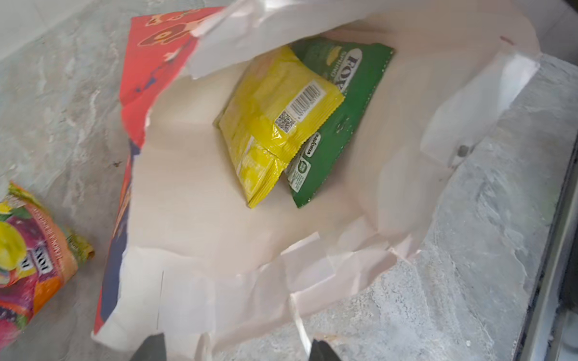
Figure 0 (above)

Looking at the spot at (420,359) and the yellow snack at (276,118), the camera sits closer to the yellow snack at (276,118).
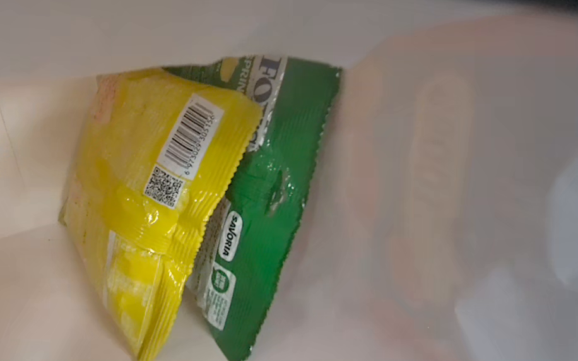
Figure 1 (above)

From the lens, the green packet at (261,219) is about 18.9 cm away.
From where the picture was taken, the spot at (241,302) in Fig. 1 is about 19.1 cm away.
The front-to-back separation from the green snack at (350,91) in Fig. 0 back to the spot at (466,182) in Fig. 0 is 18.9 cm.
